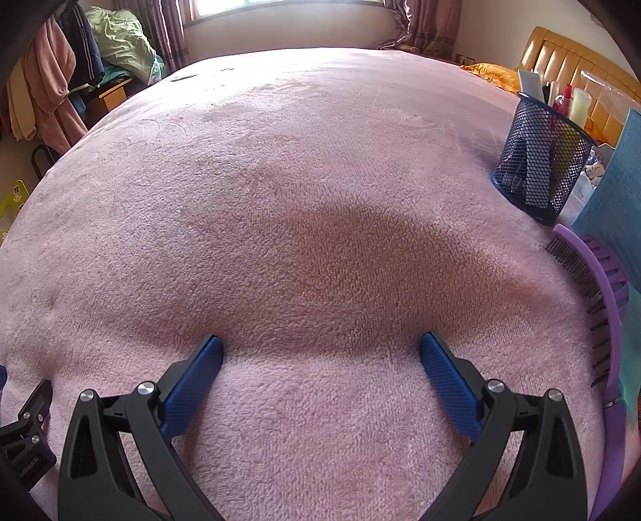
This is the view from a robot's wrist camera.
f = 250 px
<question>dist the pink blanket near x=313, y=168 to the spot at pixel x=397, y=393? (Unit: centimeters) Roughly is fine.</question>
<answer>14 cm</answer>
<question>Work out how far the spot at pixel x=167, y=260 is from the camera's viewpoint. (Unit: centimeters) Roughly is fine.</question>
<answer>11 cm</answer>
<question>camera to the pink blanket near x=313, y=168 distance pls
(Unit: centimeters) Roughly is fine.</question>
<answer>15 cm</answer>
<question>camera to the spot at pixel x=477, y=148 distance pls
(Unit: centimeters) Roughly is fine.</question>
<answer>20 cm</answer>
<question>Is the camera closer to the spot at pixel x=397, y=393 than to the spot at pixel x=490, y=124? Return a boolean.</question>
<answer>true</answer>
<question>How far off is the spot at pixel x=271, y=189 from whoever took this picture? (Unit: centimeters) Roughly is fine.</question>
<answer>14 cm</answer>
